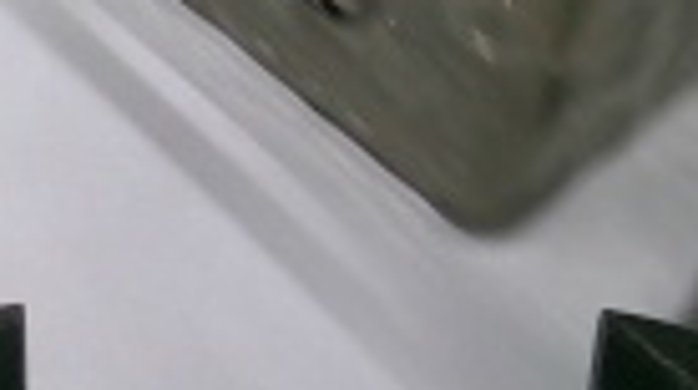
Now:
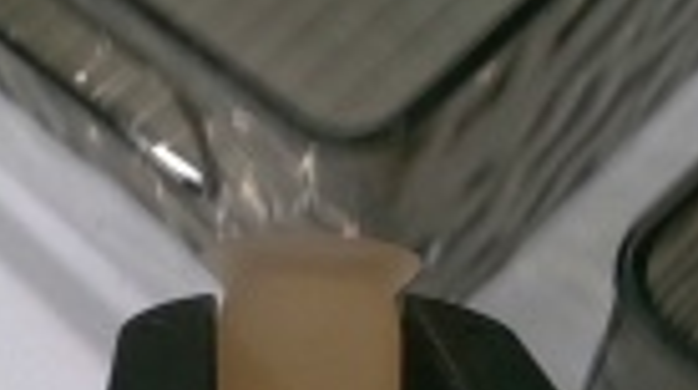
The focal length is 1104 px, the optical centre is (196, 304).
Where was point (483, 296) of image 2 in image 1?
[599, 173]
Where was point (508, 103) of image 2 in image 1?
out of view
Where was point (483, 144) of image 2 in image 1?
out of view
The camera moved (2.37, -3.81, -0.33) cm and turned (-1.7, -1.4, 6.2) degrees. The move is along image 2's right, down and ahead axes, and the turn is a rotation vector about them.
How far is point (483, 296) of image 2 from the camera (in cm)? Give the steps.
Same point in image 1: (599, 173)
Lens distortion: small
Corrected for the turn = (599, 173) rotated by (1.7, 1.4, -6.2) degrees = (613, 93)
Disparity in y = 93 - 296 = -203 px
Pixels from centre = 93 - 304 = -211 px
Depth = (focal length · move down - pixels from centre · move ahead) / disparity = (1104 · (-3.81) - (-211) · (-0.33)) / (-203) = (-4206.24 - 69.63) / (-203) = -4275.87 / (-203) = 21.1 cm
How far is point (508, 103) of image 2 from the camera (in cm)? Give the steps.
Same point in image 1: out of view, so can't triangulate
Depth ≈ 16.2 cm
